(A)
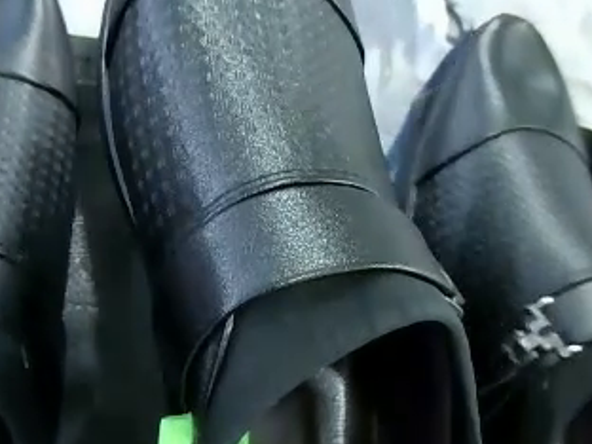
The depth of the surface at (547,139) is 0.282 m.
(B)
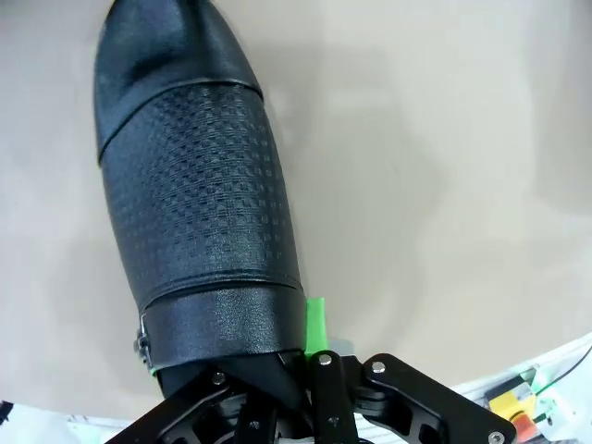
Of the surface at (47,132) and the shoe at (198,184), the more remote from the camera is the surface at (47,132).
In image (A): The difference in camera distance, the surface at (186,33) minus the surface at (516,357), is -0.075 m.
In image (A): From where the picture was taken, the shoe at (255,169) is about 0.142 m away.
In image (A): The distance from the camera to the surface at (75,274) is 0.251 m.
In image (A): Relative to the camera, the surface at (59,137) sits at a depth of 0.222 m.
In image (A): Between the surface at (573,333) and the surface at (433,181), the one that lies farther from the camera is the surface at (433,181).
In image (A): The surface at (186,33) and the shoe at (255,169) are 0.043 m apart.
